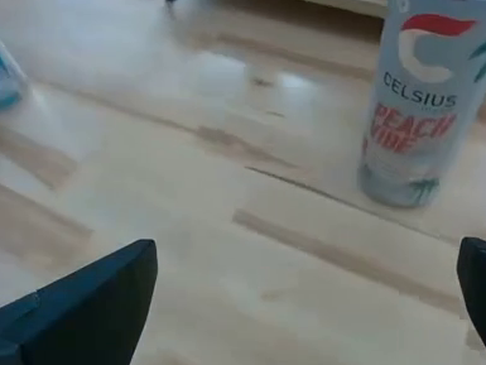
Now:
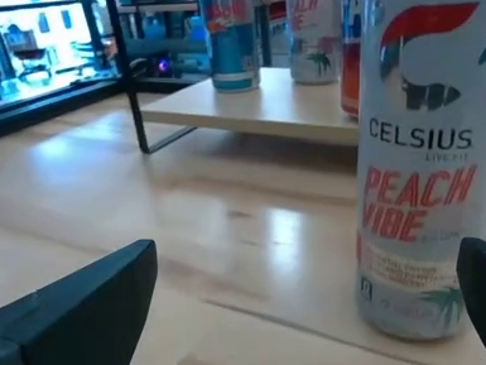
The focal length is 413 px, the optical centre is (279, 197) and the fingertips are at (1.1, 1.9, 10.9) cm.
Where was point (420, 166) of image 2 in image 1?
[416, 113]
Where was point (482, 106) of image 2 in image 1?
[468, 81]
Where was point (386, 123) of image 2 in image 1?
[397, 80]
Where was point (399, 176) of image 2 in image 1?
[400, 115]
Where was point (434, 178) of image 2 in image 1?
[424, 121]
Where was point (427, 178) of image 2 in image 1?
[419, 121]
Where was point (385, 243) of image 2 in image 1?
[385, 151]
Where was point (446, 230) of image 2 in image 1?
[427, 151]
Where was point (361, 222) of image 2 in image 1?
[369, 130]
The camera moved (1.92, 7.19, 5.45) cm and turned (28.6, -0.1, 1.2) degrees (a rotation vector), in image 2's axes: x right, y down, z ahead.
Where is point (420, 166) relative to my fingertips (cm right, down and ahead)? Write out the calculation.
Same point in image 1: (416, 113)
Lens distortion: small
Without the rotation = (416, 113) rotated by (-28.6, 0.1, -1.2) degrees = (420, 321)
Disparity in y = 321 - 166 = 155 px
Pixels from centre = 321 - 197 = 124 px
Depth = (focal length × move down - pixels from centre × move ahead) / disparity = (413 × 7.19 - 124 × 5.45) / 155 = (2969.47 - 675.8) / 155 = 2293.67 / 155 = 14.8 cm
Right of the camera = (x - centre x) × depth / focal length = (420 - 279) × 14.8 / 413 = 5.1 cm
Down from the camera = (y - centre y) × depth / focal length = (166 - 197) × 14.8 / 413 = -1.1 cm
From the fingertips = (right, down, depth) - fingertips = (5.1, -1.1, 14.8) - (1.1, 1.9, 10.9) = (4.0, -3.0, 3.9) cm
Would the fingertips close on that exact spot? no
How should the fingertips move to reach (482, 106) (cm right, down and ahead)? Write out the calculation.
Same point in image 1: (468, 81)
Lens distortion: small
Without the rotation = (468, 81) rotated by (-28.6, 0.1, -1.2) degrees = (466, 288)
Disparity in y = 288 - 106 = 182 px
Pixels from centre = 288 - 197 = 91 px
Depth = (focal length × move down - pixels from centre × move ahead) / disparity = (413 × 7.19 - 91 × 5.45) / 182 = (2969.47 - 495.95) / 182 = 2473.52 / 182 = 13.6 cm
Right of the camera = (x - centre x) × depth / focal length = (482 - 279) × 13.6 / 413 = 6.7 cm
Down from the camera = (y - centre y) × depth / focal length = (106 - 197) × 13.6 / 413 = -3.0 cm
From the fingertips = (right, down, depth) - fingertips = (6.7, -3.0, 13.6) - (1.1, 1.9, 10.9) = (5.6, -4.9, 2.7) cm
Would the fingertips close on that exact spot? no
